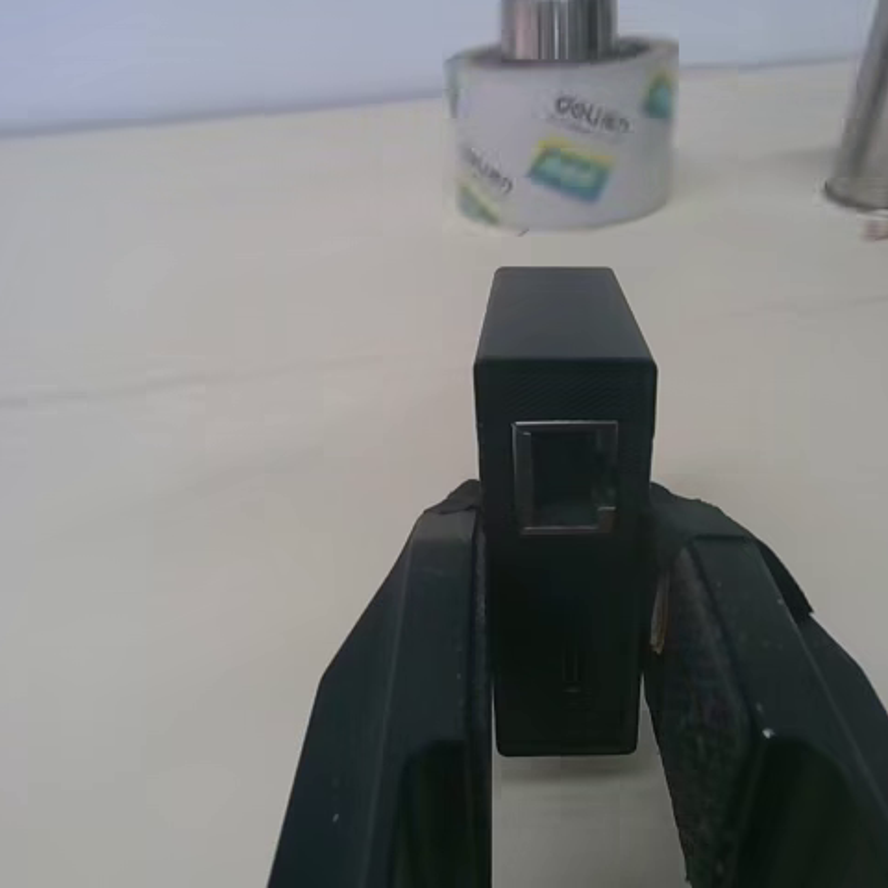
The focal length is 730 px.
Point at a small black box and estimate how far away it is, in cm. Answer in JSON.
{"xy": [565, 374], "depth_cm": 7.8}
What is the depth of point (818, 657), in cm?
6.4
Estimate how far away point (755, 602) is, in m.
0.068
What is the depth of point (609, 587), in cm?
8.4
